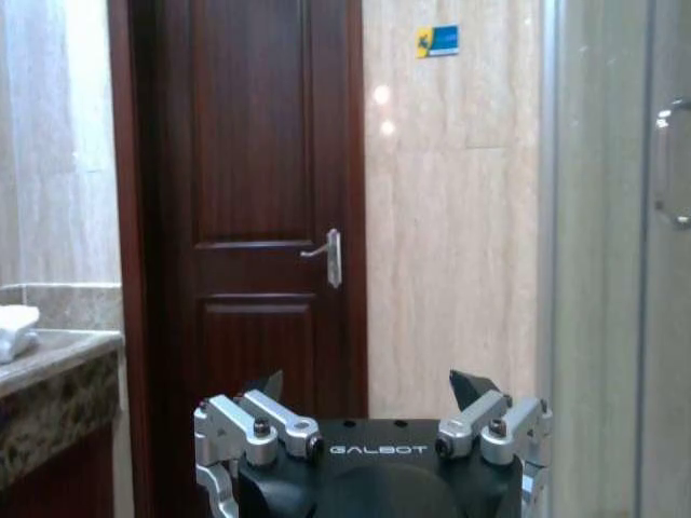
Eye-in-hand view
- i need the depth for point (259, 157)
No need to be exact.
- about 123 centimetres
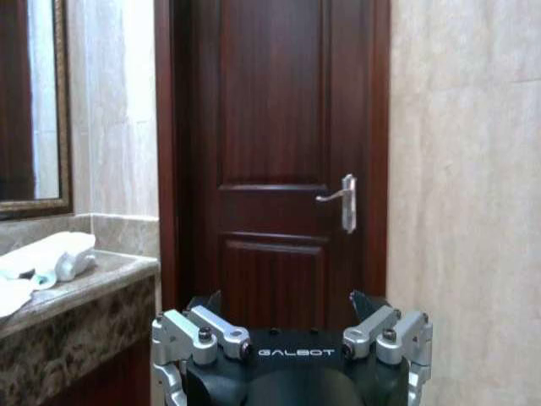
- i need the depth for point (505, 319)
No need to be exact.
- about 73 centimetres
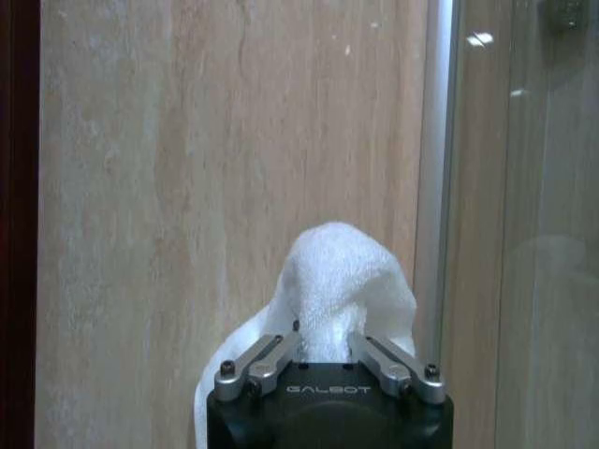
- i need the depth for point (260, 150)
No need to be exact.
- about 33 centimetres
